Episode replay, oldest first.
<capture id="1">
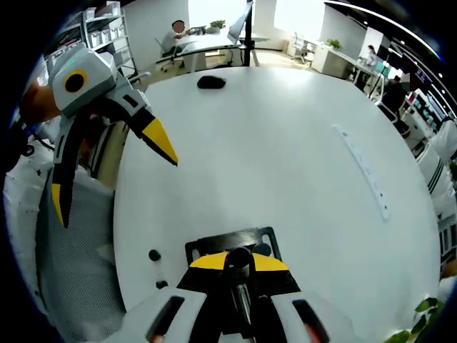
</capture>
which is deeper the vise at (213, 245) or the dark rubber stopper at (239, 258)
the vise
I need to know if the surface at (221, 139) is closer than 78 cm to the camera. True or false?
true
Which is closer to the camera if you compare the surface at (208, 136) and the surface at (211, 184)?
the surface at (211, 184)
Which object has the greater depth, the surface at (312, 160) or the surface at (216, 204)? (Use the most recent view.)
the surface at (312, 160)
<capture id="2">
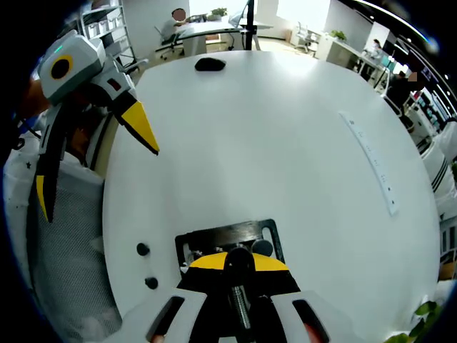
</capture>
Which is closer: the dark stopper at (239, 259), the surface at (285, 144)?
the dark stopper at (239, 259)
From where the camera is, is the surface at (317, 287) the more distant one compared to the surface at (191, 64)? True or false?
false
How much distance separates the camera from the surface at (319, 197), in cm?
21.7 cm
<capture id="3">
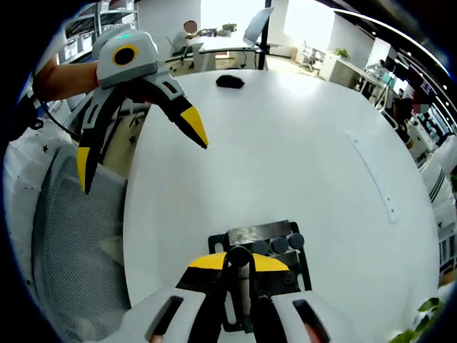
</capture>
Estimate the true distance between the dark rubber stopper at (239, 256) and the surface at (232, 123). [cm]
29.5 cm
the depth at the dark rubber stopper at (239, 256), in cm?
11.4 cm
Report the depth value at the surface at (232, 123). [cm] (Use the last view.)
33.4 cm
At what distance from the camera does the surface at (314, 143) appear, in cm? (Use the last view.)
31.9 cm
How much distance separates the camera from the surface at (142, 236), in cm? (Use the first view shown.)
21.4 cm
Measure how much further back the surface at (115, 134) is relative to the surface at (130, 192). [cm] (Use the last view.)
109.8 cm
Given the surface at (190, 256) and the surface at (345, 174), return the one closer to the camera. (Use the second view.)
the surface at (190, 256)
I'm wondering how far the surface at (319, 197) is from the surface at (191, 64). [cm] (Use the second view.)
55.4 cm
